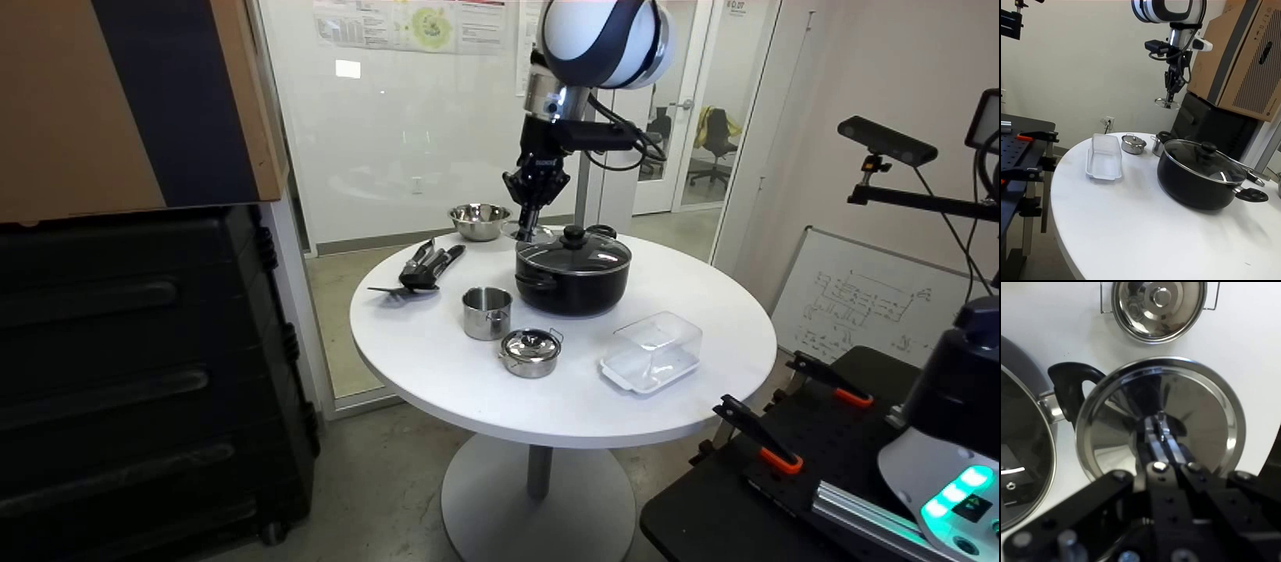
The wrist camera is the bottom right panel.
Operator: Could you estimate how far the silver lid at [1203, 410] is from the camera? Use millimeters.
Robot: 182 millimeters
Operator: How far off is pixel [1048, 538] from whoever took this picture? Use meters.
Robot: 0.083 meters
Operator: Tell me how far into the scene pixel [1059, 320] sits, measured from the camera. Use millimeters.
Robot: 327 millimeters
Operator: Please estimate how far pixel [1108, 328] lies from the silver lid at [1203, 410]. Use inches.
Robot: 8.2 inches
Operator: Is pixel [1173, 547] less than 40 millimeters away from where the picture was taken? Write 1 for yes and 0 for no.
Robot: 0
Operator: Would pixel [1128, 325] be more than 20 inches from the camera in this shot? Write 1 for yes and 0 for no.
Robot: 0
